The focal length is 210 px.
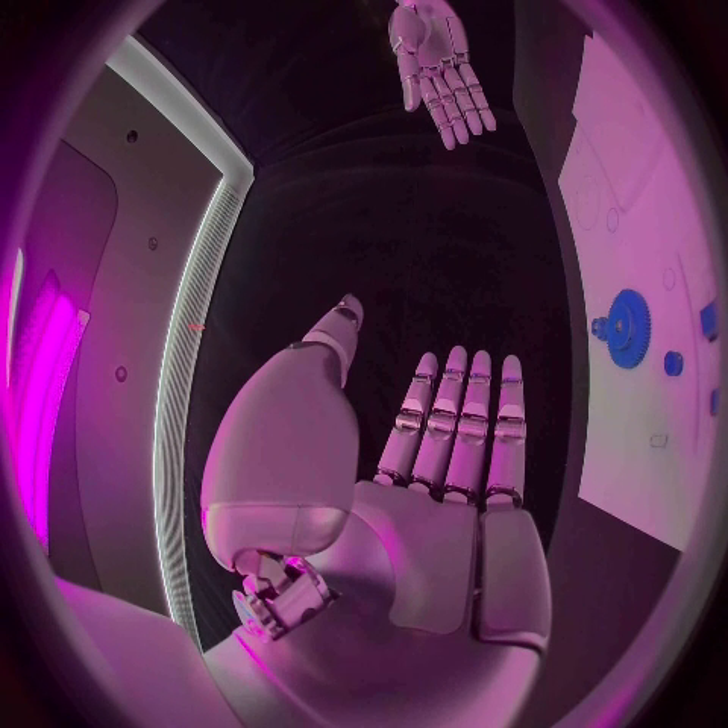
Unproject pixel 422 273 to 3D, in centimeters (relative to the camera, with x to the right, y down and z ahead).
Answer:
(16.4, -21.2, 56.8)

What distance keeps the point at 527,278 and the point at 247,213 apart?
150.8 cm

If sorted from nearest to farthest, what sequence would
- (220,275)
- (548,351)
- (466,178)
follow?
(548,351), (466,178), (220,275)

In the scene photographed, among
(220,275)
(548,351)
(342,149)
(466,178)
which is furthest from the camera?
(220,275)

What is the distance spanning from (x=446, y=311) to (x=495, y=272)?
0.178m

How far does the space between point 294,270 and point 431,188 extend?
22.85 inches

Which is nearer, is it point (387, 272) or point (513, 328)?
point (513, 328)

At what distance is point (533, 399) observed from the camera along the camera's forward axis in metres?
0.405

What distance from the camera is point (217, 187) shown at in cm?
99.8

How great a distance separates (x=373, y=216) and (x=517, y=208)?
0.503 meters

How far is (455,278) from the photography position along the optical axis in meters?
0.532

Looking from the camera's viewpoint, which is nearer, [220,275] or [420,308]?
[420,308]

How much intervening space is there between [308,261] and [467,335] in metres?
0.614

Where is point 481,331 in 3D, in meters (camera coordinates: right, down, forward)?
(0.304, -0.069, 0.489)

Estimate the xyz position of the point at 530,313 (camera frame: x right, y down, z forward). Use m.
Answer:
(0.443, -0.110, 0.444)

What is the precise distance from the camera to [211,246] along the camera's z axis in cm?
103.6

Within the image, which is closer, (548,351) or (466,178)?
(548,351)

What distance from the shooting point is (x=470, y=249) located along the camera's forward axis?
0.523 m

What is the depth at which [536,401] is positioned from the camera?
15.77 inches

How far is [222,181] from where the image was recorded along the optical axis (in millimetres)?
1014

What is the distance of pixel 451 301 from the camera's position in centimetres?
52.9

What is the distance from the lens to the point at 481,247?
20.18 inches

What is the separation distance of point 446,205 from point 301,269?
57.2 cm
